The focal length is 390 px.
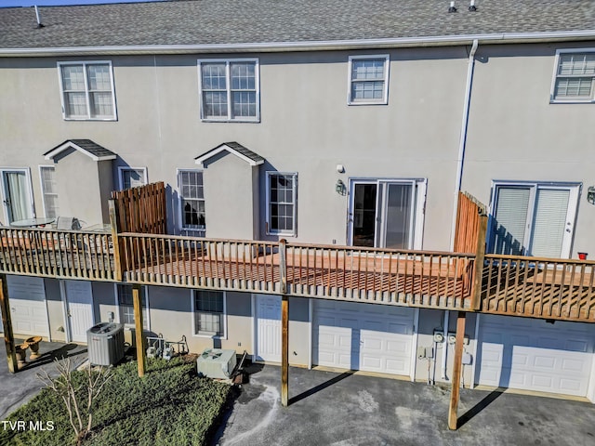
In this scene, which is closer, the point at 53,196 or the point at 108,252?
the point at 108,252

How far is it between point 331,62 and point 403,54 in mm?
1699

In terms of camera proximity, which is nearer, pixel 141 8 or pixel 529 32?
pixel 529 32

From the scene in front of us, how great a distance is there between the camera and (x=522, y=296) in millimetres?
7281

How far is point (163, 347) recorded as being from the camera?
11289 millimetres

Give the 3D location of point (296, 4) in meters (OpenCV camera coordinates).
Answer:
(-0.04, -6.53, 11.70)

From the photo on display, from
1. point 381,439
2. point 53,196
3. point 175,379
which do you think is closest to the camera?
point 381,439

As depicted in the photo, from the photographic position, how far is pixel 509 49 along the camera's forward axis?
8672 millimetres

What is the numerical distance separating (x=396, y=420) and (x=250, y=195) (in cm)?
622

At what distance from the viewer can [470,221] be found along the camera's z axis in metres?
7.88

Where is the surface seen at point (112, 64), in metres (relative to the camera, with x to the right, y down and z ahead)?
(-4.89, -4.20, 10.40)

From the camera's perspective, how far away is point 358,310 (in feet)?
34.2

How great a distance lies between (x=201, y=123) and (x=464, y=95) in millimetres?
6560

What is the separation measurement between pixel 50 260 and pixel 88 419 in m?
3.93

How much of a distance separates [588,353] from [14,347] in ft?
48.1

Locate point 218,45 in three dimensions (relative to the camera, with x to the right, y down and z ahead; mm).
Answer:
(-1916, -4319, 9562)

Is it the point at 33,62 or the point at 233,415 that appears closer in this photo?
the point at 233,415

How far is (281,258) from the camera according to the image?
8.31 metres

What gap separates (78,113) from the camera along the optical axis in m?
11.0

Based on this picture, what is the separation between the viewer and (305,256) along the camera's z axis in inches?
398

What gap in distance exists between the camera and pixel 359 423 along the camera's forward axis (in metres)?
8.67

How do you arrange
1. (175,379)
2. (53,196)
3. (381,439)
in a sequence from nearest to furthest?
1. (381,439)
2. (175,379)
3. (53,196)

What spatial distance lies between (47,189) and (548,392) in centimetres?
1460
